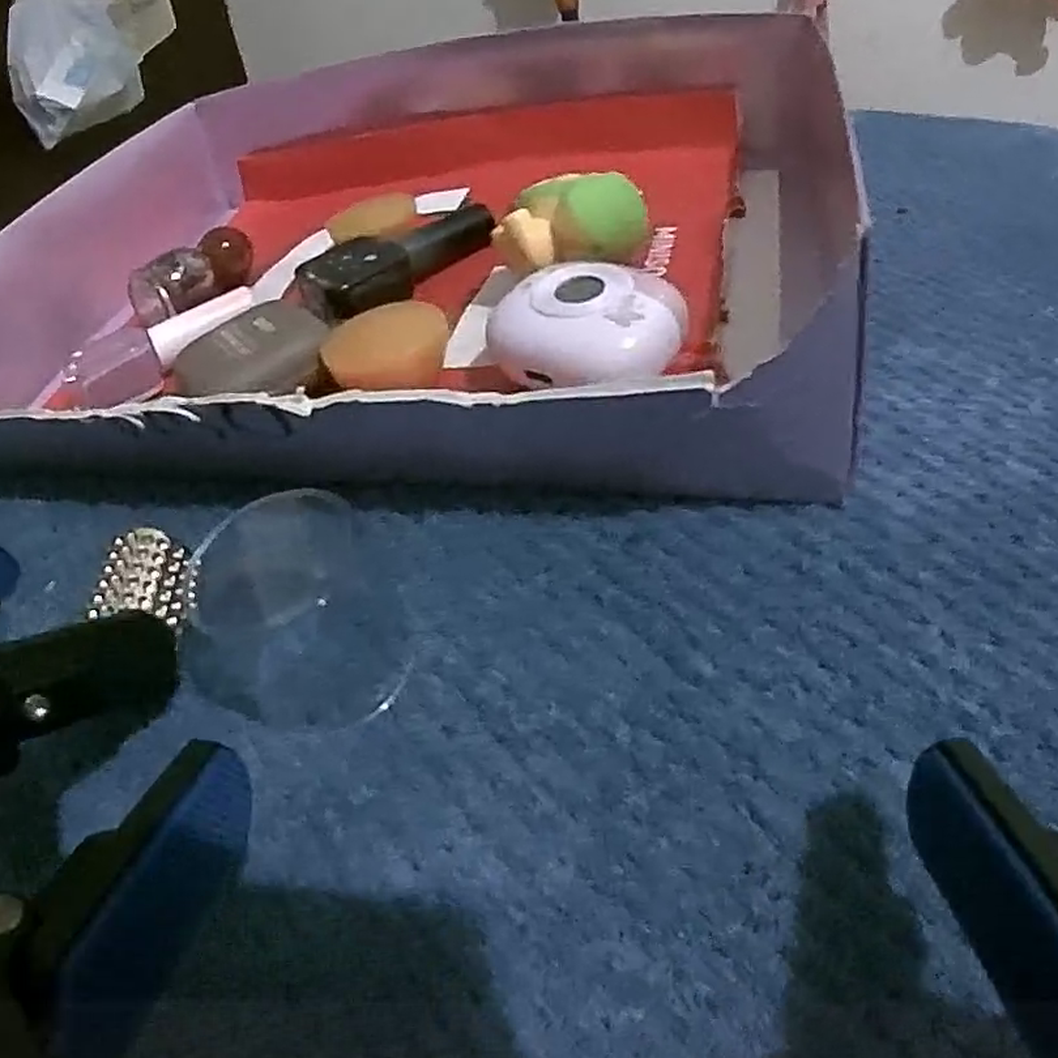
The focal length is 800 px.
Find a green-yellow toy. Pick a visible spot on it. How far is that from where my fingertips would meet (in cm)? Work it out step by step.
Where the fingertips would meet: pixel (583, 737), depth ≈ 12.9 cm
Green-yellow toy: pixel (584, 214), depth ≈ 22.7 cm
Forward = object depth − fingertip depth = 22.7 − 12.9 = 9.8 cm
Right of the fingertips ≈ 0.1 cm
Down from the fingertips ≈ -12.7 cm
Total distance = √(forward² + right² + down²) = √(9.8² + 0.1² + (-12.7)²) = 16.0 cm
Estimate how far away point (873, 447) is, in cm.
18.6
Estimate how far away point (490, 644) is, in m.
0.162
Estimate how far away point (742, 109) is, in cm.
30.5
